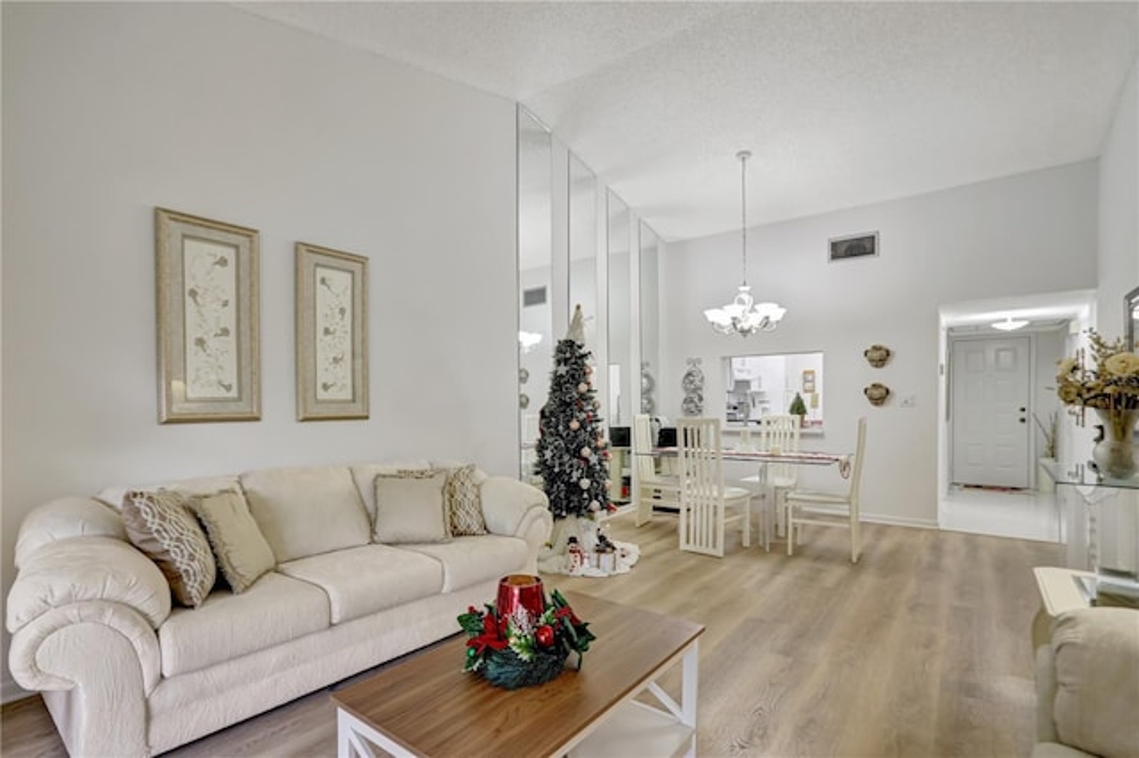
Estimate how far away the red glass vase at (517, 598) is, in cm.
168.0
